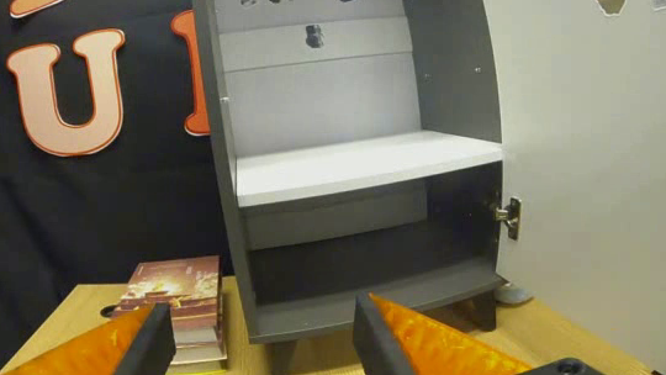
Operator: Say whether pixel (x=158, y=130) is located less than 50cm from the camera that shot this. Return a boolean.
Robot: false
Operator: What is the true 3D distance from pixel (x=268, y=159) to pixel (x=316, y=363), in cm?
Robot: Around 38.7cm.
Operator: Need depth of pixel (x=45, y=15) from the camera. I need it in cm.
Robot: It's 67.4cm away.
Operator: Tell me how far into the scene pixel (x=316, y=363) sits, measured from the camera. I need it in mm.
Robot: 580mm.
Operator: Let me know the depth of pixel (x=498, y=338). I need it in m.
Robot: About 0.564m from the camera.
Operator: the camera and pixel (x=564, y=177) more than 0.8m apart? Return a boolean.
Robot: false
